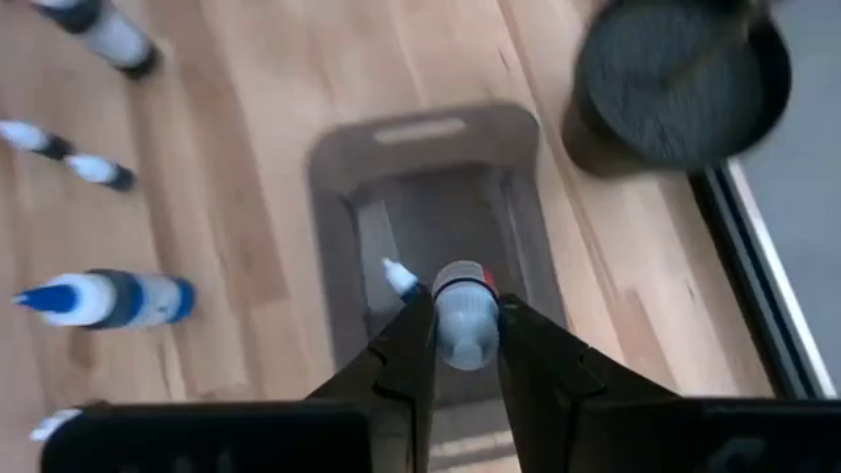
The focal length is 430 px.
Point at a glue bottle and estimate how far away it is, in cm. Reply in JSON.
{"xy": [97, 300], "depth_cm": 22.2}
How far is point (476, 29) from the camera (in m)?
0.346
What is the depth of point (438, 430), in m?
0.299
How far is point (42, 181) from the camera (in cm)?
32.2
